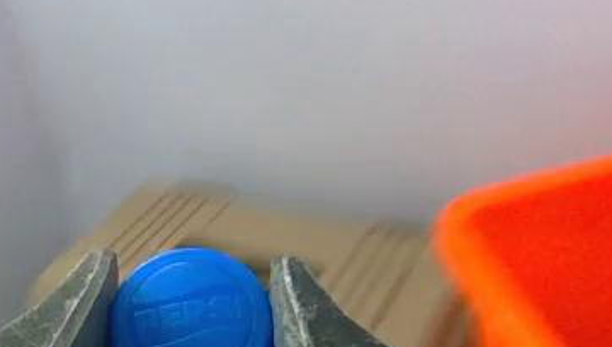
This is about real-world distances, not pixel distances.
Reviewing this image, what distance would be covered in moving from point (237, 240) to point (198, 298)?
656 millimetres

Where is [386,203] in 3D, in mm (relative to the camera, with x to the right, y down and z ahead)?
(88, 33, 840)

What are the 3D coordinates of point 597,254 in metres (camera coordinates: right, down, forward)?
(0.207, 0.058, 0.552)

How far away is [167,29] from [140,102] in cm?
12.4

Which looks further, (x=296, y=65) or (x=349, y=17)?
(x=296, y=65)

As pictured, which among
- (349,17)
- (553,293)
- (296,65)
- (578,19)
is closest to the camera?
(553,293)

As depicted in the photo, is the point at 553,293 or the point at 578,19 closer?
the point at 553,293

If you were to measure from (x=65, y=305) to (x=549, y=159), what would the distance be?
67.0cm

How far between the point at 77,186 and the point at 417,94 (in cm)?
57.4

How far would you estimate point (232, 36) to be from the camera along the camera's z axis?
32.08 inches

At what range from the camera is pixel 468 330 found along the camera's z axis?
2.250 ft

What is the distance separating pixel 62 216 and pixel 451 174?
614 millimetres

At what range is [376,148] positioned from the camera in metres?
0.807

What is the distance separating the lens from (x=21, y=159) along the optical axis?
1.013 metres

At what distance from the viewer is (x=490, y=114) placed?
2.387ft

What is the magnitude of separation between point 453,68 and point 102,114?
1.597 ft

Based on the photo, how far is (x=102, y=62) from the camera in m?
0.927

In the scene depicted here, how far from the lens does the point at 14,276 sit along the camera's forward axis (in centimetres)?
102.3

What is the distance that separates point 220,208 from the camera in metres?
0.825

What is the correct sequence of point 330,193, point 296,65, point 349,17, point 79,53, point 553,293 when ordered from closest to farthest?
point 553,293, point 349,17, point 296,65, point 330,193, point 79,53

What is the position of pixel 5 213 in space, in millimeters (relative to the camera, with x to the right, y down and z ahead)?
(-422, 56, 997)

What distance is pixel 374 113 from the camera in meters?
0.784

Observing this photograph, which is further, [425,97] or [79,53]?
[79,53]
